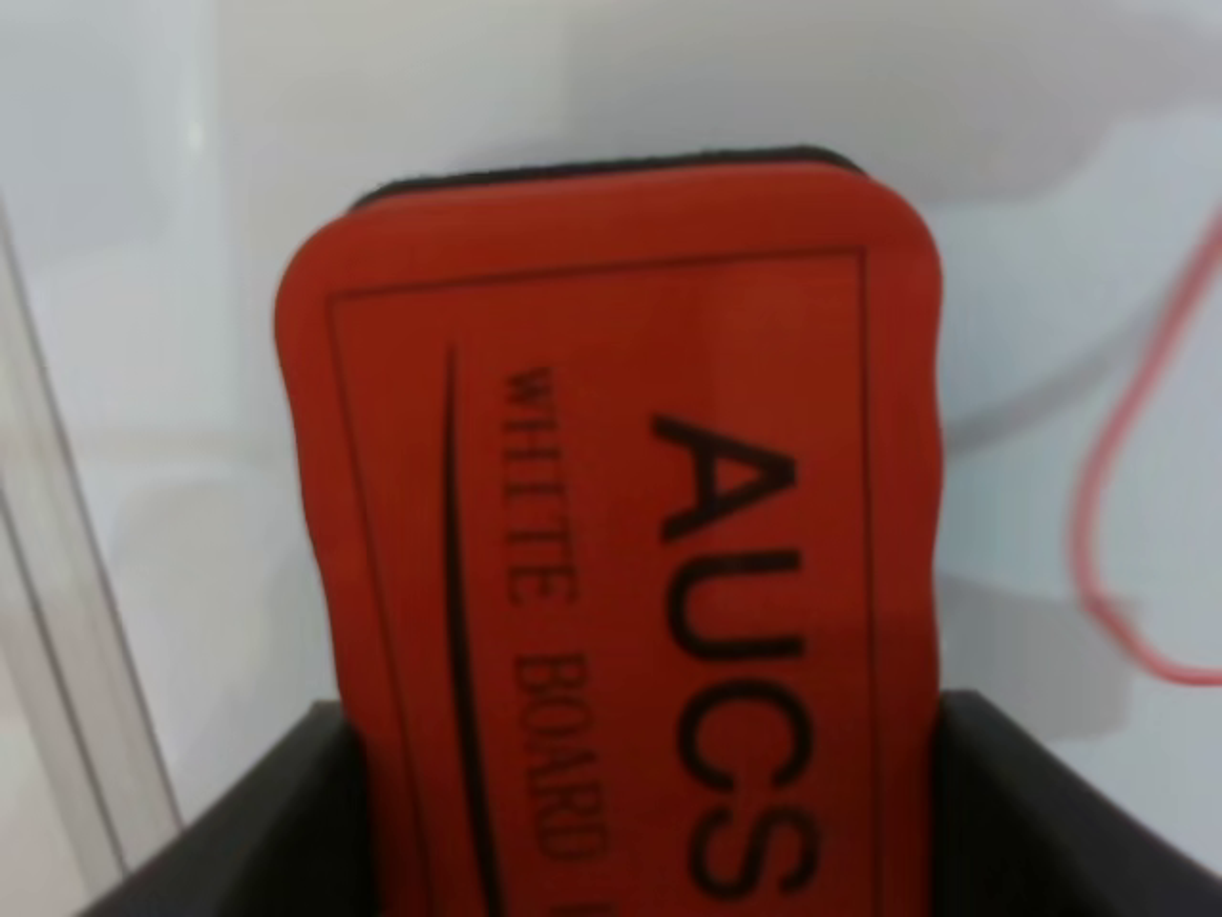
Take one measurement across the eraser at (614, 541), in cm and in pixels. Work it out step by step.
Real size ≈ 5.4 cm
Endpoints: (316, 545), (932, 538)
Size in the image = √((932 - 316)² + (545 - 538)²) = 616 px
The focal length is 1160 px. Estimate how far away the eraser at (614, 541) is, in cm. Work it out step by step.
Distance = focal length × real size / size in the image = 1160 × 5.4 / 616 = 10.2 cm
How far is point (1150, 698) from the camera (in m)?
0.179
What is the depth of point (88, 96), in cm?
15.0
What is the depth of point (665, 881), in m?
0.112
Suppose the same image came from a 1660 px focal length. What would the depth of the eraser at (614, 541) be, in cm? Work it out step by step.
Distance = focal length × real size / size in the image = 1660 × 5.4 / 616 = 14.6 cm
